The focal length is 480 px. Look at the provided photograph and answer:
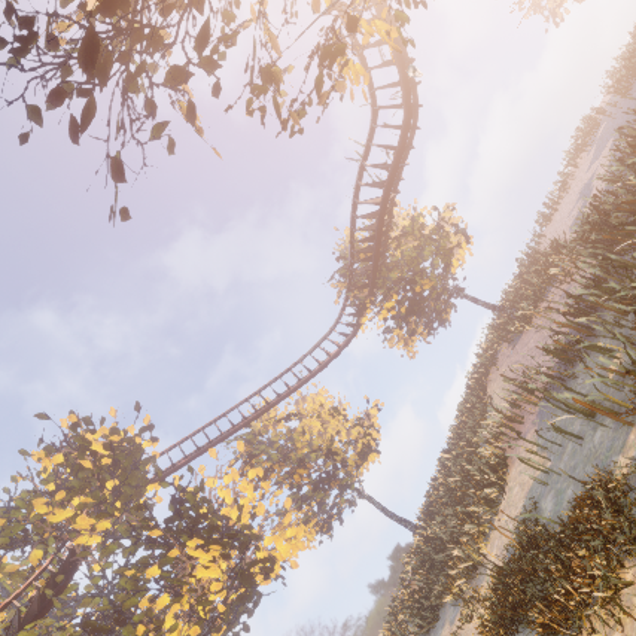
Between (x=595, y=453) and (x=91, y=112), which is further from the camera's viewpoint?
(x=595, y=453)

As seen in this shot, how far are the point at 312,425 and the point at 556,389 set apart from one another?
2178 cm

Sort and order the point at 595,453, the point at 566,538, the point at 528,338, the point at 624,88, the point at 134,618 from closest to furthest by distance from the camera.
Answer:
the point at 566,538
the point at 595,453
the point at 134,618
the point at 528,338
the point at 624,88

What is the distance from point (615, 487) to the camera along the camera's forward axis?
7.33 m

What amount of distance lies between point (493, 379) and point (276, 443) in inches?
572

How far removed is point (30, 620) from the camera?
17.3 m

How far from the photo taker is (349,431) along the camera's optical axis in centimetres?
2959

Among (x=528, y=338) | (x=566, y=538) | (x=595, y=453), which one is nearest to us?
(x=566, y=538)

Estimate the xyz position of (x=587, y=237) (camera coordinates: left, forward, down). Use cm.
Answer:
(-845, 1503, -251)

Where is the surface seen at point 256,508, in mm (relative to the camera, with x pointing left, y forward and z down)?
(3002, 23111, 9348)

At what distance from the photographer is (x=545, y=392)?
47.4 feet

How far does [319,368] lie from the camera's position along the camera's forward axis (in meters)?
31.8

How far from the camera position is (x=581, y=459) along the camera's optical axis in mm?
9974

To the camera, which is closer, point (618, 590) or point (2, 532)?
point (618, 590)

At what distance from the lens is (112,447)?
2327 cm

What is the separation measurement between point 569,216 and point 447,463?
53.5 feet

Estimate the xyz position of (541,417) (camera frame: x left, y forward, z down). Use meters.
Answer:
(-7.10, 15.12, 3.19)

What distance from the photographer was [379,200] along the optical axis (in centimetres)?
2232

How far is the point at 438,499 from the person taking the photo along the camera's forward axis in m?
26.5

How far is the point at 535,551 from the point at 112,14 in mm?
11699

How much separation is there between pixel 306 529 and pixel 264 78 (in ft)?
90.9

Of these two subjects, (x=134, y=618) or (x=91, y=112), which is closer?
(x=91, y=112)

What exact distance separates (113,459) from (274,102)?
19.8 metres
